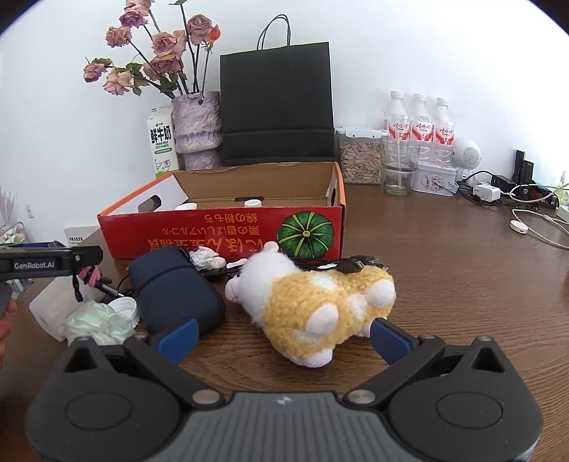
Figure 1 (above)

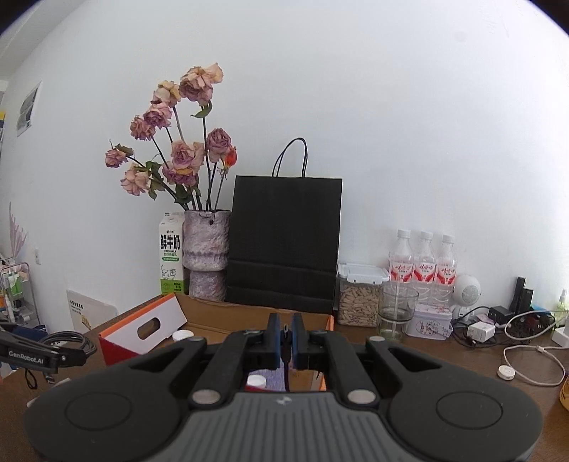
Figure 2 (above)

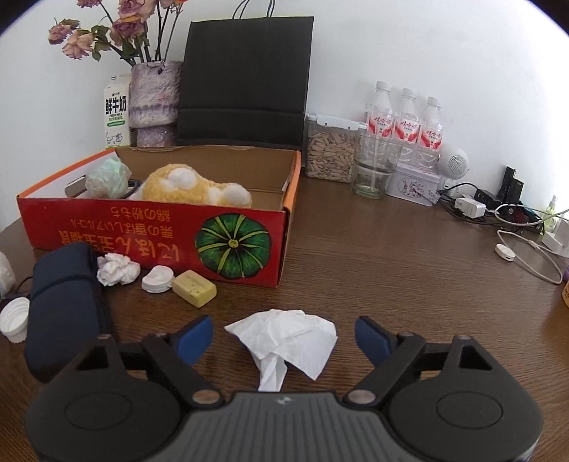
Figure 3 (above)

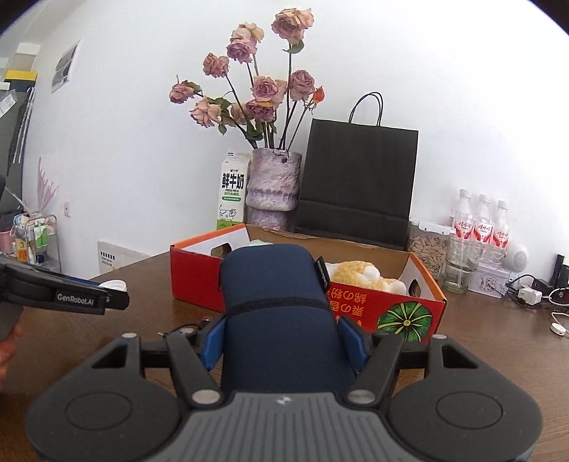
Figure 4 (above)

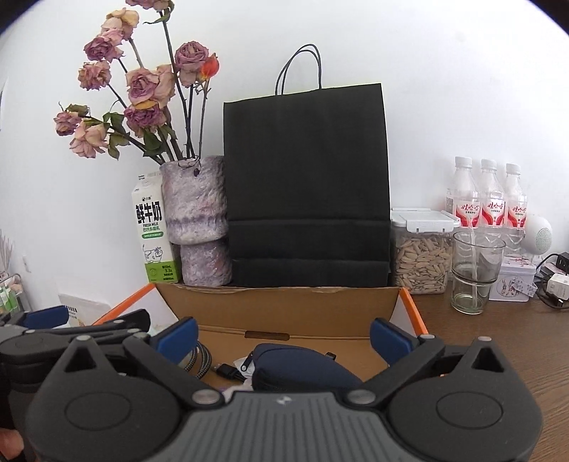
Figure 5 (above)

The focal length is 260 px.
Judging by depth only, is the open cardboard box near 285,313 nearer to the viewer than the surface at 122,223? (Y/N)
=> Y
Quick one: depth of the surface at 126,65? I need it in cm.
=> ~44.9 centimeters
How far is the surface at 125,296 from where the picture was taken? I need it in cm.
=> ~69.8 centimeters
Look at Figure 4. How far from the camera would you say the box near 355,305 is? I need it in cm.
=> ~25.1 centimeters
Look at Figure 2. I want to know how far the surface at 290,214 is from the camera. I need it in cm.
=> ~56.0 centimeters
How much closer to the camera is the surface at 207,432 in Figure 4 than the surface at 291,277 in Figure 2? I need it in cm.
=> 53.2 centimeters
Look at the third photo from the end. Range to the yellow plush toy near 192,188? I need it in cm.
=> ~19.2 centimeters
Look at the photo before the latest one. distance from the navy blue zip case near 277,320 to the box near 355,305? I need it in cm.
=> ~15.5 centimeters
